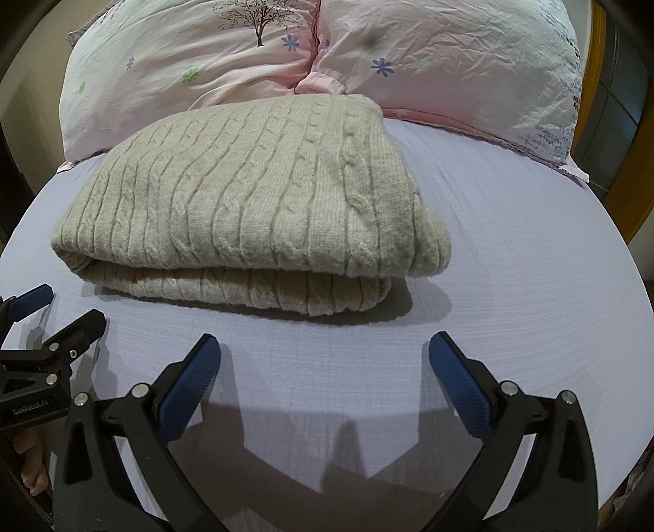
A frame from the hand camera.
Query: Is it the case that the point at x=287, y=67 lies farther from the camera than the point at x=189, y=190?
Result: yes
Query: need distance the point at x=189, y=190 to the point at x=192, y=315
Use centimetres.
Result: 7.7 centimetres
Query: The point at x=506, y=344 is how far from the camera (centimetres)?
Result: 12.7 centimetres
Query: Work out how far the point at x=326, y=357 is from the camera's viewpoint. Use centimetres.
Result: 12.9 centimetres
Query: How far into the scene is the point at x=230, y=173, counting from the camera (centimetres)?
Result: 11.2 centimetres
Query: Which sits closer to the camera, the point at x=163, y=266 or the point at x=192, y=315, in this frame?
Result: the point at x=163, y=266
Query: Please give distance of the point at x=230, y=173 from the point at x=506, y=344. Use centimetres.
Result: 19.3 centimetres
